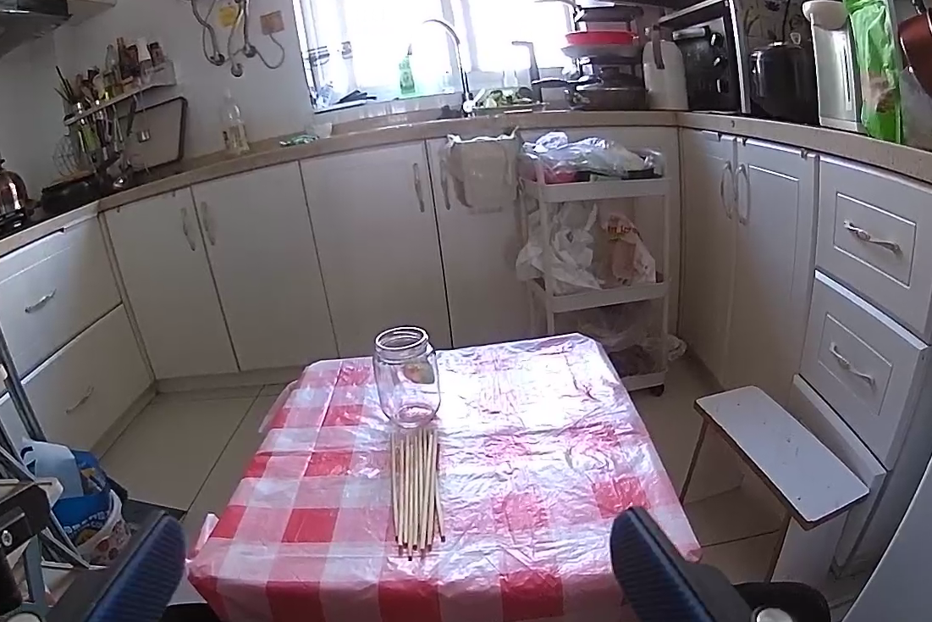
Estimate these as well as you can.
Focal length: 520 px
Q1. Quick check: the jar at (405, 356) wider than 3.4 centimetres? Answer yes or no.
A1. Yes

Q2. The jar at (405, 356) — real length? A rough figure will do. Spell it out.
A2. Thirteen centimetres

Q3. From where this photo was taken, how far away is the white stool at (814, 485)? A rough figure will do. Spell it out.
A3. Sixty-three centimetres

